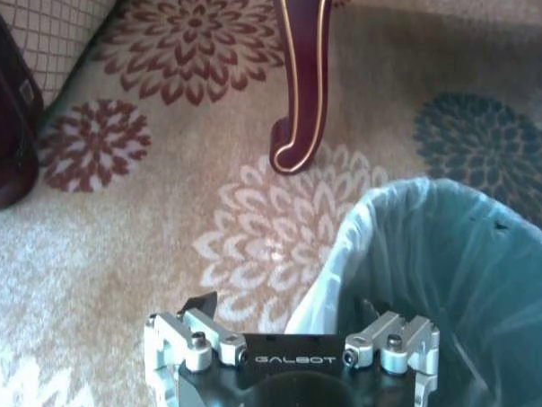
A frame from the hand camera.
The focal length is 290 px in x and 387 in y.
The camera is separated from the curved table leg at pixel 299,75 by 52.9 centimetres.
The point at 275,76 has a depth from the camera of 82.5 centimetres.
The range from the camera to the point at 2,258 is 51.6 centimetres.
Looking through the camera, the point at 189,180 is about 63.3 centimetres away.
Between the point at 342,203 and the point at 112,95, the one more in the foreground is the point at 342,203.
